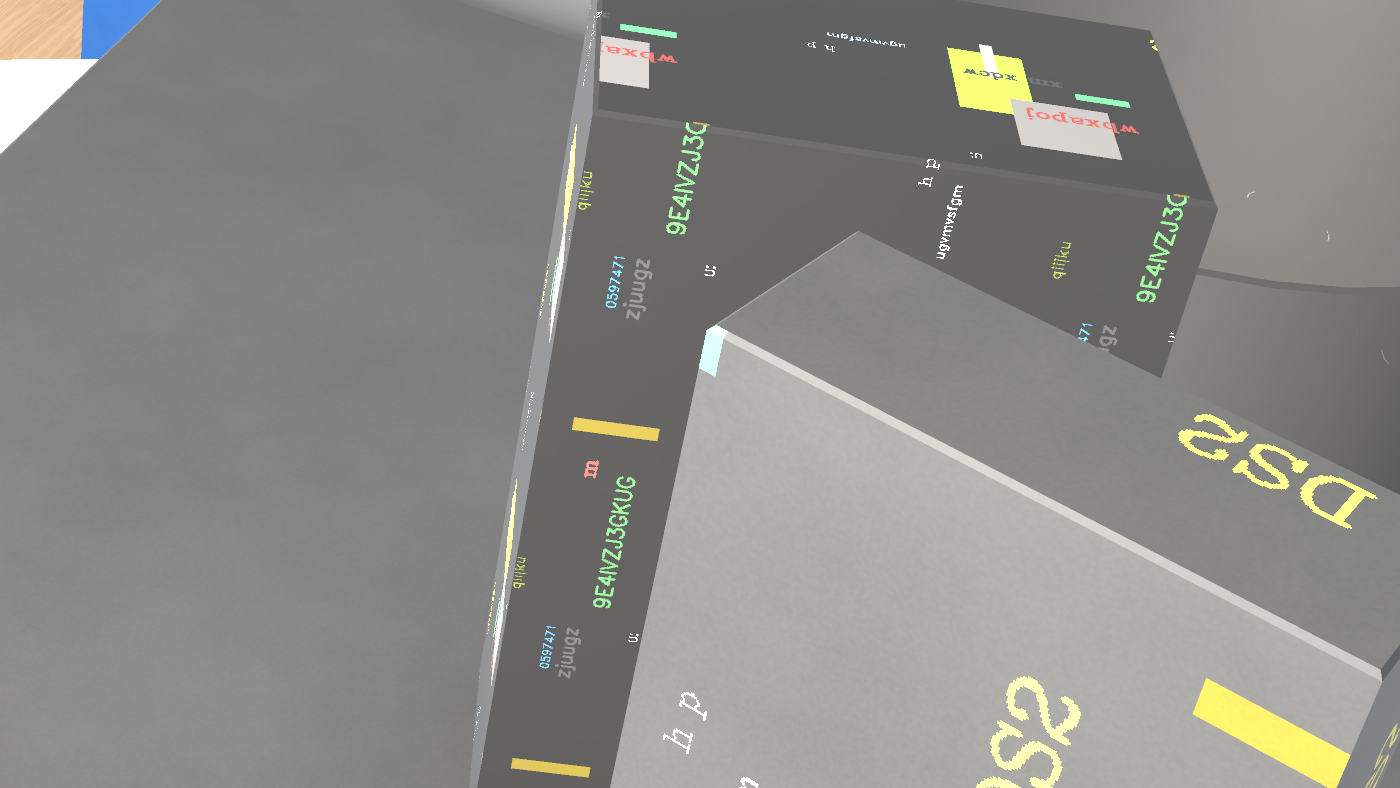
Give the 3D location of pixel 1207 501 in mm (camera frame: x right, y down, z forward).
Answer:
(62, 13, 304)

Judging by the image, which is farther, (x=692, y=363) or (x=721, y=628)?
(x=692, y=363)

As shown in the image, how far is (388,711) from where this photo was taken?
0.528m

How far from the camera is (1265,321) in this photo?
515 mm

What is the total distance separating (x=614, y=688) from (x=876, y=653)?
0.479ft

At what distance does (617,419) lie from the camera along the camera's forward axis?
0.428 meters

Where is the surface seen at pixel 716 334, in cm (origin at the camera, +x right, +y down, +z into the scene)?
(0.2, -0.8, 31.7)

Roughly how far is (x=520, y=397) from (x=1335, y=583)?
361 mm

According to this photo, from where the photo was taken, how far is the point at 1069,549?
29.9 centimetres

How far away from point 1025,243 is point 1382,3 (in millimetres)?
290

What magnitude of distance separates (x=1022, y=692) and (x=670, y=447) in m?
0.131

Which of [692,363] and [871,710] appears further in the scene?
[692,363]

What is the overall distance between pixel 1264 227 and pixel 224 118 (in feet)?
0.986

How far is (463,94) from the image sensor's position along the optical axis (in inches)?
30.01

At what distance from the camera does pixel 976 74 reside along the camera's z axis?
43.0cm

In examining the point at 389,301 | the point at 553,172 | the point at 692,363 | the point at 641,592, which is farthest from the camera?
the point at 553,172

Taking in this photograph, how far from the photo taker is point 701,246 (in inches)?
16.09

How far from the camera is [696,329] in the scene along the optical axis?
41.8 cm

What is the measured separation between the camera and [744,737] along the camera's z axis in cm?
34.2

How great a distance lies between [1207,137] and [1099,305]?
0.983 feet

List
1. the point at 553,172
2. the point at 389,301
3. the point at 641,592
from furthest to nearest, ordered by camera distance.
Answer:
1. the point at 553,172
2. the point at 389,301
3. the point at 641,592

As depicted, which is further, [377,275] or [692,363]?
[377,275]

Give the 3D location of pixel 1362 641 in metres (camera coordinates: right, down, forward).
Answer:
(0.076, 0.028, 0.286)
